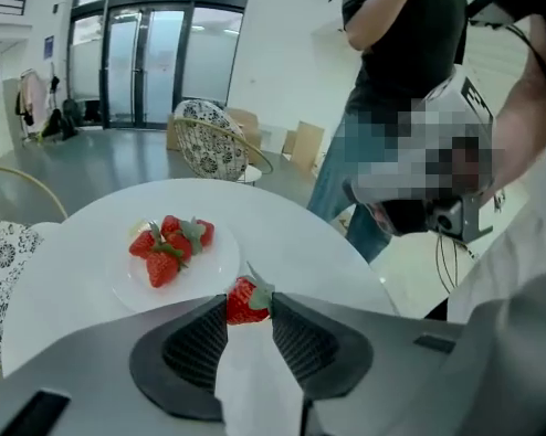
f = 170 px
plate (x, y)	(212, 270)
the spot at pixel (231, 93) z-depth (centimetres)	249
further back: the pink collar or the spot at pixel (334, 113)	Not in this picture.
